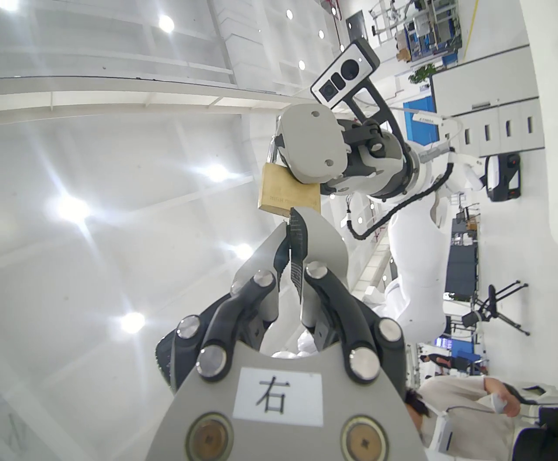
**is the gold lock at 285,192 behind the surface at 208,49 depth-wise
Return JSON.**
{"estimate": false}

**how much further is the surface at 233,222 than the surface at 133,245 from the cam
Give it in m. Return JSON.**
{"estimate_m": 1.2}

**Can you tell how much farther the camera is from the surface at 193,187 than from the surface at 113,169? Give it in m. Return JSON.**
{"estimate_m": 0.8}

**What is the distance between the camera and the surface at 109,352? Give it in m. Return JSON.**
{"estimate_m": 2.6}

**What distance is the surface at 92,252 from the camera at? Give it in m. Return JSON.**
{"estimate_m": 2.7}

